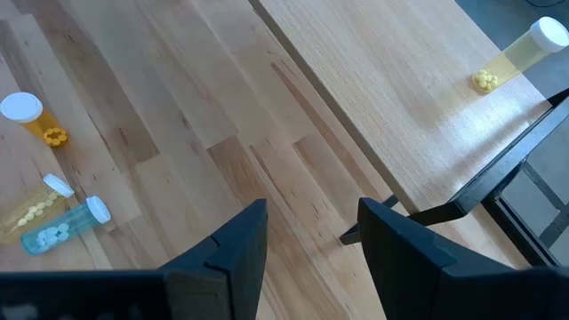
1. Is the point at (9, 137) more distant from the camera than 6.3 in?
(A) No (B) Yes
B
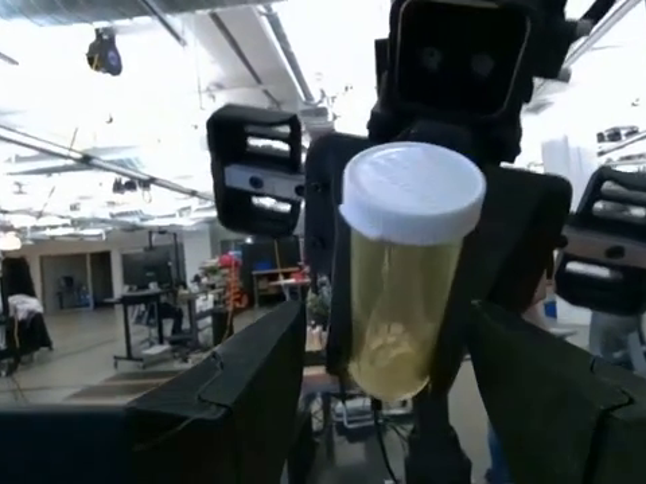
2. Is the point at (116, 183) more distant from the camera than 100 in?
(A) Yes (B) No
A
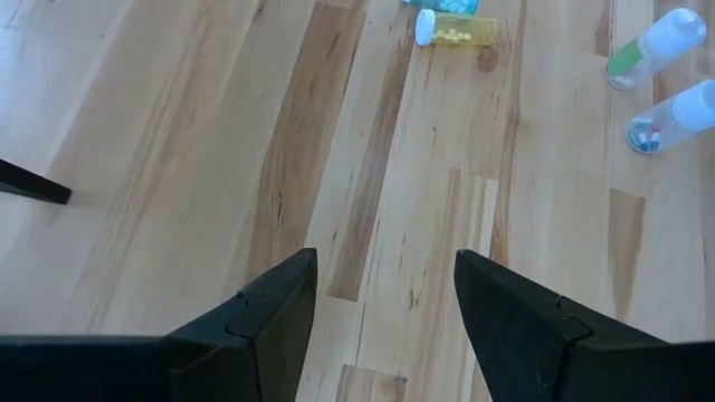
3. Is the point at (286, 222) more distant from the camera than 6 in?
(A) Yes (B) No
A
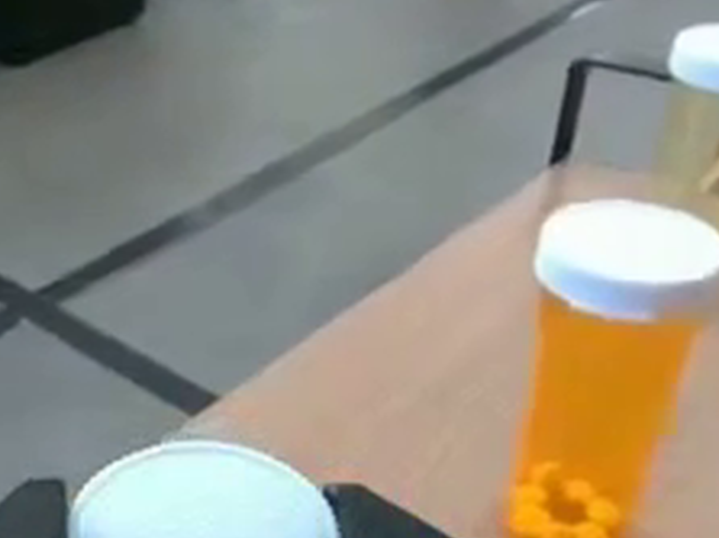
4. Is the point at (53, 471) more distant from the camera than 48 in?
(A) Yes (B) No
A
